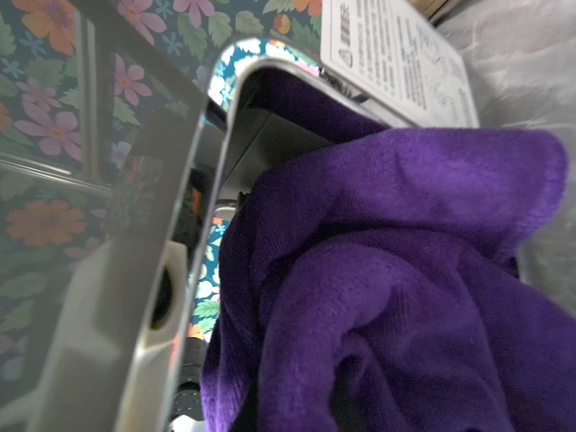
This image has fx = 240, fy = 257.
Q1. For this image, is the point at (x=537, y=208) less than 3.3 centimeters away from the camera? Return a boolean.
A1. false

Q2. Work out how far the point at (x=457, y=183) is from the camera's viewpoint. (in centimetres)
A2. The point at (x=457, y=183) is at a depth of 7.1 centimeters.

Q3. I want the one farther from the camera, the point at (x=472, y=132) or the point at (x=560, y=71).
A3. Looking at the point at (x=472, y=132) and the point at (x=560, y=71), the one further back is the point at (x=560, y=71).

